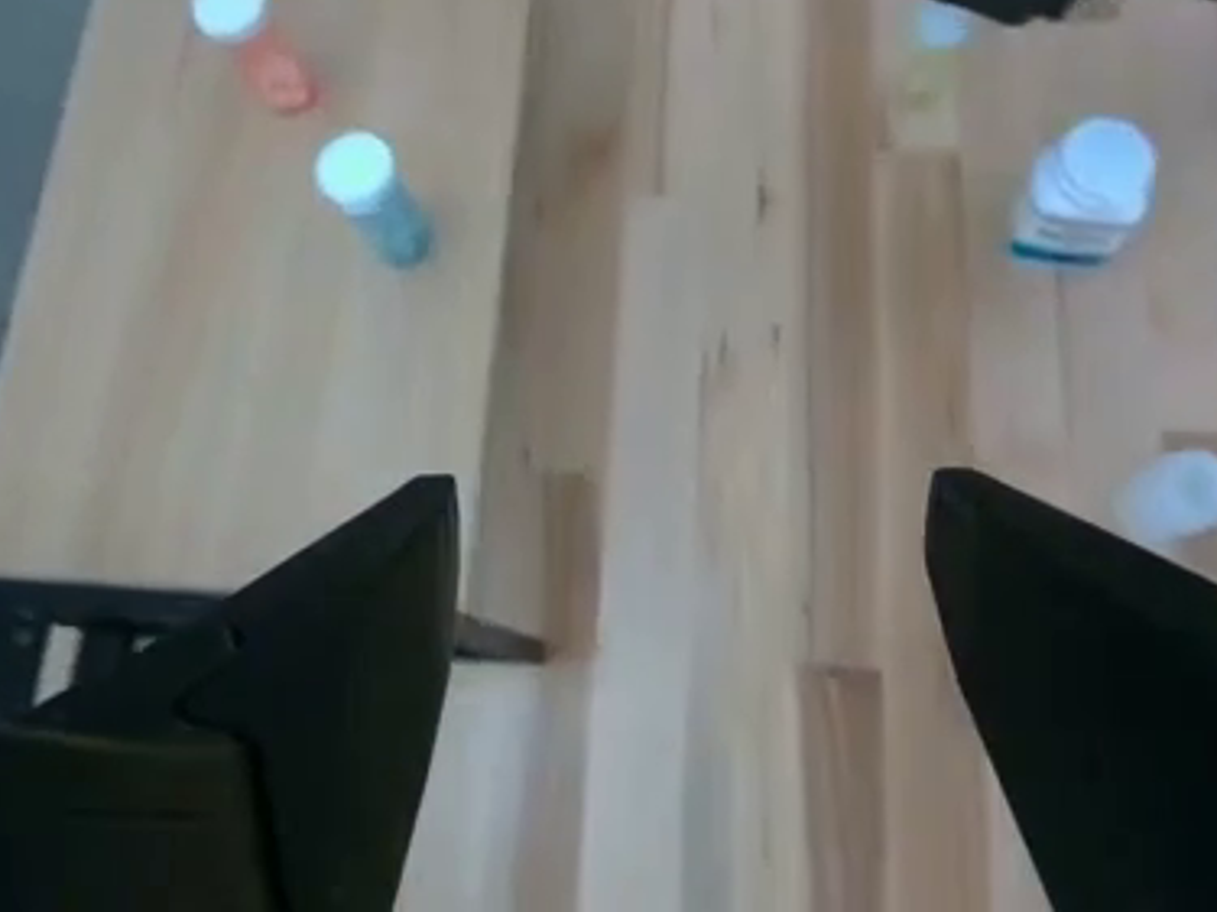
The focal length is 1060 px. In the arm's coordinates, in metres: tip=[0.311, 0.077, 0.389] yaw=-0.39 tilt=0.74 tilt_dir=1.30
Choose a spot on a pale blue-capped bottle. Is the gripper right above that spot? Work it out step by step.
Pale blue-capped bottle: at (358, 160)
Spot straight below the gripper: (716, 709)
Gap right in the image ≈ -0.109 m
Gap up in the image ≈ 0.162 m
Image right, in the arm's axes = (cos(yaw), sin(yaw)) = (cos(-0.39), sin(-0.39)) = (0.925, -0.380)
Image up, in the arm's axes = (-sin(yaw), cos(yaw)) = (0.380, 0.925)
Move = gap right × image right + gap up × image up = -0.109 × (0.925, -0.380) + 0.162 × (0.380, 0.925) = (-0.039, 0.191) m
New position = tip + move = (0.311, 0.077) + (-0.039, 0.191) = (0.272, 0.268) m
Length of the move = √((-0.039)² + 0.191²) = 0.195 m
Lined up (within 0.02 m)? 0.195 ≥ 0.02, so no
